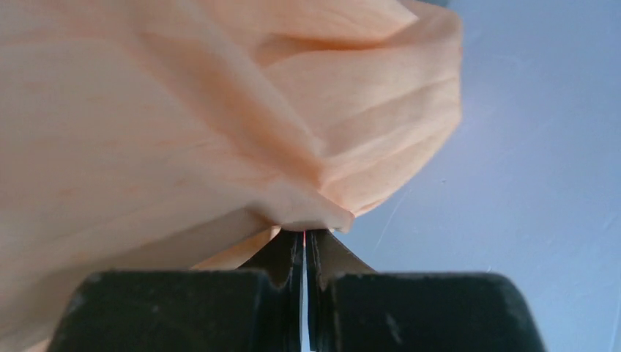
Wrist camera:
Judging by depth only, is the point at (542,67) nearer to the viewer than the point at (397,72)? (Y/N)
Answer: N.
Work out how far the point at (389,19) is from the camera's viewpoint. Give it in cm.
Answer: 18.0 centimeters.
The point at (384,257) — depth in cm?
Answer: 32.3 centimeters.
